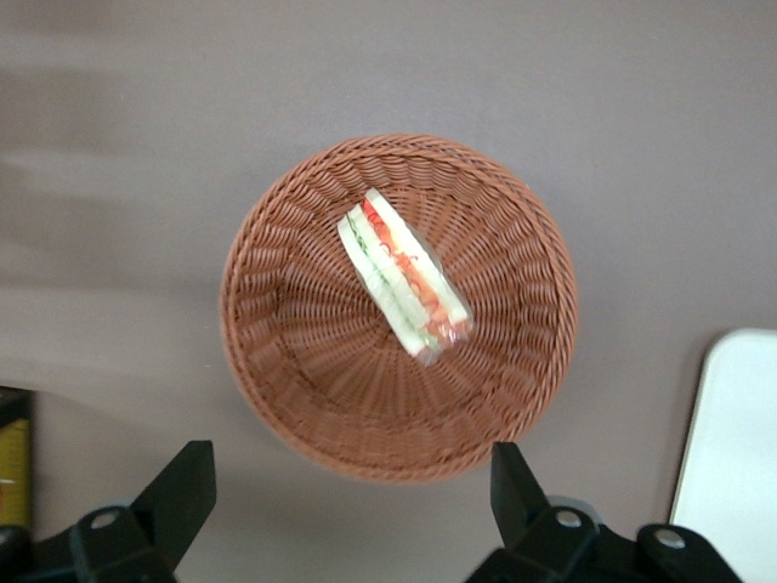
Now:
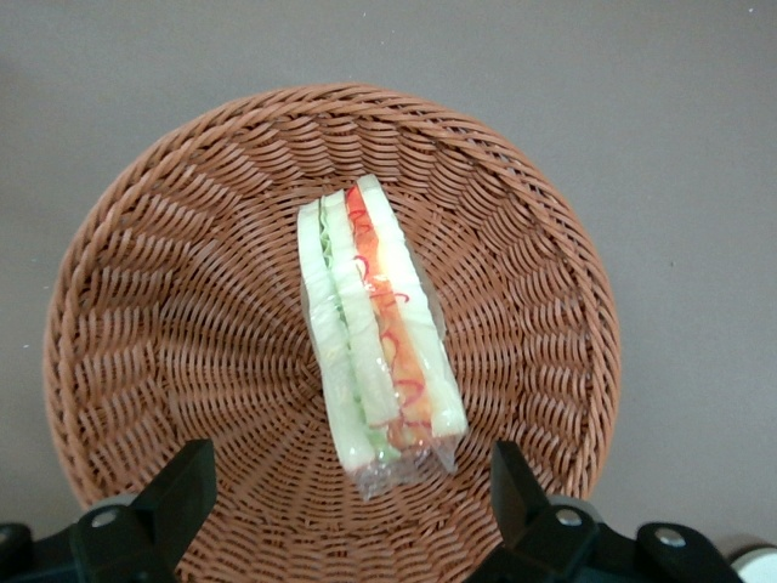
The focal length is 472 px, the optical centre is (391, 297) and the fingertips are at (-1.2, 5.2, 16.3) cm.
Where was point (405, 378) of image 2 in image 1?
[428, 300]
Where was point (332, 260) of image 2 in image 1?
[368, 250]
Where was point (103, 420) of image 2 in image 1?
[272, 389]
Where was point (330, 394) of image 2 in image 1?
[392, 322]
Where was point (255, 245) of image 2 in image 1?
[318, 256]
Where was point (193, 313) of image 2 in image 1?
[297, 311]
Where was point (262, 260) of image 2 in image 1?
[326, 264]
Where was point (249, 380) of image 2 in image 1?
[345, 339]
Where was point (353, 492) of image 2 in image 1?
[433, 387]
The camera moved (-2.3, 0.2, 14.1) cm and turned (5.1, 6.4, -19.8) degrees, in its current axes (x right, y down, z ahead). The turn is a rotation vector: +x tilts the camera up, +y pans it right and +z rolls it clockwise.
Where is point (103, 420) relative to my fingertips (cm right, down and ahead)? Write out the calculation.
Match in image 1: (272, 389)
Lens distortion: small
Without the rotation = (272, 389) rotated by (-5.1, -6.4, 19.8) degrees = (179, 379)
Parallax in x = 179 - 103 = 76 px
Pixels from centre = 179 - 391 = -212 px
Depth = (focal length · move right - pixels from centre · move ahead) / parallax = (472 · (-2.3) - (-212) · 14.1) / 76 = (-1085.6 - (-2989.2)) / 76 = 1903.6 / 76 = 25.0 cm
Right of the camera ≈ -15.4 cm
Down from the camera ≈ 6.6 cm
Offset = (right, down, depth) - fingertips = (-15.4, 6.6, 25.0) - (-1.2, 5.2, 16.3) = (-14.2, 1.4, 8.7) cm
Between the fingers? no
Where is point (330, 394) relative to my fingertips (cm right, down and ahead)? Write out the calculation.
Match in image 1: (392, 322)
Lens distortion: small
Without the rotation = (392, 322) rotated by (-5.1, -6.4, 19.8) degrees = (324, 354)
Parallax in y = 354 - 394 = -40 px
Pixels from centre = 354 - 297 = 57 px
Depth = (focal length · move down - pixels from centre · move ahead) / parallax = (472 · 0.2 - 57 · 14.1) / (-40) = (94.4 - 803.7) / (-40) = -709.3 / (-40) = 17.7 cm
Right of the camera = (x - centre x) · depth / focal length = (330 - 391) · 17.7 / 472 = -2.3 cm
Down from the camera = (y - centre y) · depth / focal length = (394 - 297) · 17.7 / 472 = 3.6 cm
Offset = (right, down, depth) - fingertips = (-2.3, 3.6, 17.7) - (-1.2, 5.2, 16.3) = (-1.1, -1.6, 1.4) cm
Between the fingers? no
